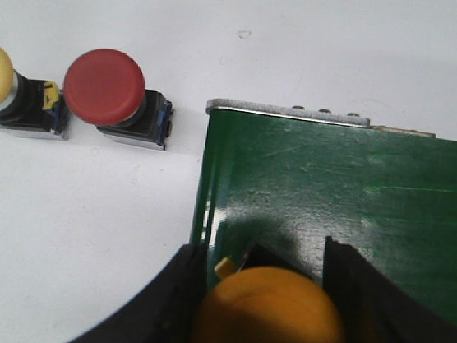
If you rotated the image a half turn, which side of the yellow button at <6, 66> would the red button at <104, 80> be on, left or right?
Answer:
left
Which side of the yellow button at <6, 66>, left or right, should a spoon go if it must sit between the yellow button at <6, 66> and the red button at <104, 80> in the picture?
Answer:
right
